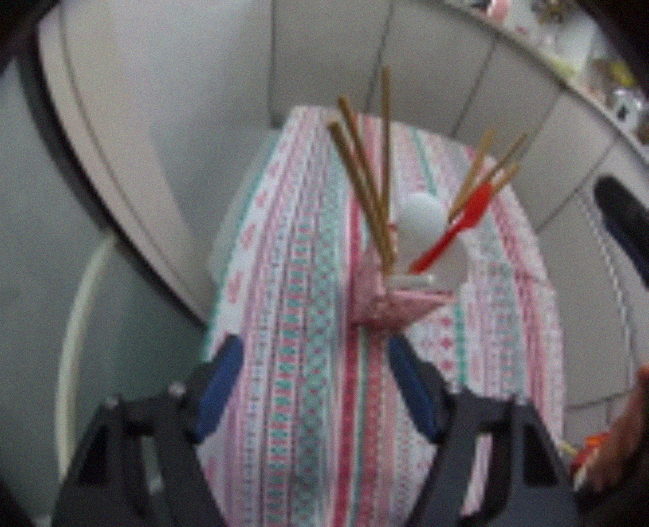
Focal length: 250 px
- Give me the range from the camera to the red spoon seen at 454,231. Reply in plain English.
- The distance from the camera to the red spoon seen at 454,231 is 19.3 cm.
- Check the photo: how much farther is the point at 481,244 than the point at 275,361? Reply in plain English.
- Relative to the point at 275,361, the point at 481,244 is further back by 12.0 cm.
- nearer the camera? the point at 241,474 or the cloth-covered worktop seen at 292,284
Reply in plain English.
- In this photo, of the point at 241,474 and the cloth-covered worktop seen at 292,284, the one closer to the camera is the point at 241,474.
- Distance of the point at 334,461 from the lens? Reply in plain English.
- The depth of the point at 334,461 is 20.2 cm.
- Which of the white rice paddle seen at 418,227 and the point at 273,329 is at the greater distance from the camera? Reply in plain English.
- In terms of distance to the camera, between the white rice paddle seen at 418,227 and the point at 273,329 the larger belongs to the point at 273,329.
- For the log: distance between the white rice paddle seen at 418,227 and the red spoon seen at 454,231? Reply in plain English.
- In the real scene, the white rice paddle seen at 418,227 and the red spoon seen at 454,231 are separated by 3.4 cm, point to point.
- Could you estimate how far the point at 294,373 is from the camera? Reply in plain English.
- The point at 294,373 sits 24.3 cm from the camera.
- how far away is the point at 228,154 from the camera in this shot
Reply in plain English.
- The photo places the point at 228,154 at a depth of 63.3 cm.
